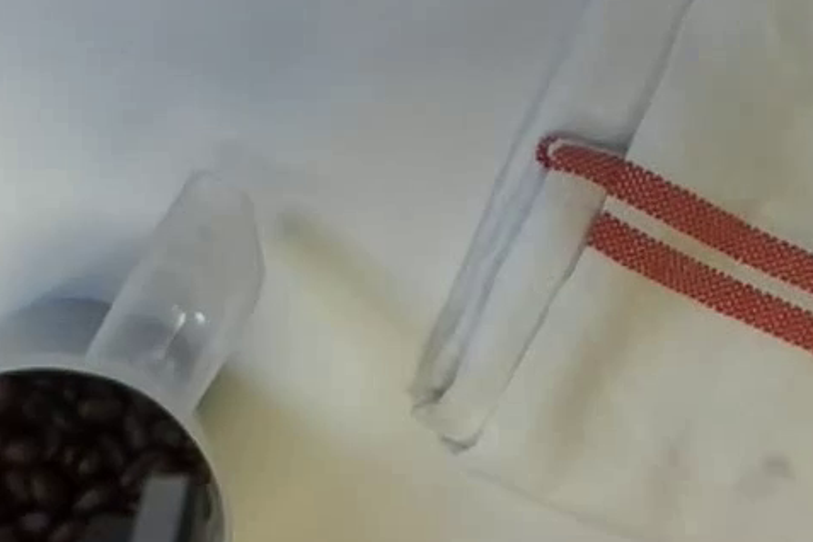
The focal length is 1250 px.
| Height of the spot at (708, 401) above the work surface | 2.1 cm |
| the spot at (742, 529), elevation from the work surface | 1.9 cm |
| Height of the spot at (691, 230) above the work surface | 2.0 cm |
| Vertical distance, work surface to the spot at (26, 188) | 0.0 cm |
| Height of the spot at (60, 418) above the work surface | 6.5 cm |
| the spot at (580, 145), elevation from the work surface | 1.6 cm |
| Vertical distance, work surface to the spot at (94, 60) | 0.0 cm |
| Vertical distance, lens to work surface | 35.1 cm |
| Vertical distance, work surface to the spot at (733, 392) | 2.0 cm |
